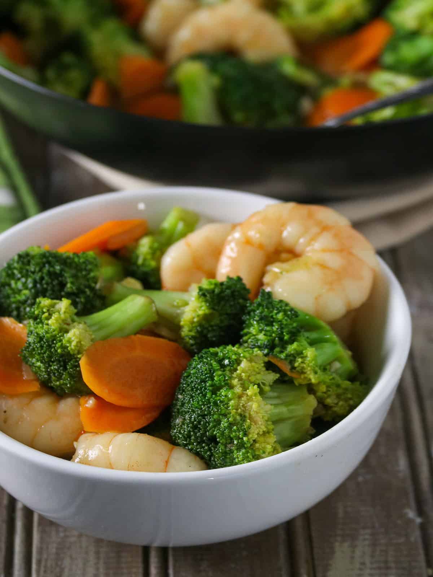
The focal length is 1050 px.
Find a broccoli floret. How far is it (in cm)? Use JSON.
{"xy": [237, 408], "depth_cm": 32.4}
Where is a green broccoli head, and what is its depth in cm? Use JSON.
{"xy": [197, 311], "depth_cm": 35.1}
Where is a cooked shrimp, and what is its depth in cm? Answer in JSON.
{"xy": [302, 258], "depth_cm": 36.0}
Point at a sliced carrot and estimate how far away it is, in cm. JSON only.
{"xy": [134, 370], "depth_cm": 34.0}
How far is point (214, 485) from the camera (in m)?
0.309
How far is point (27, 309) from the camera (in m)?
0.361
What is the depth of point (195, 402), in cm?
32.7
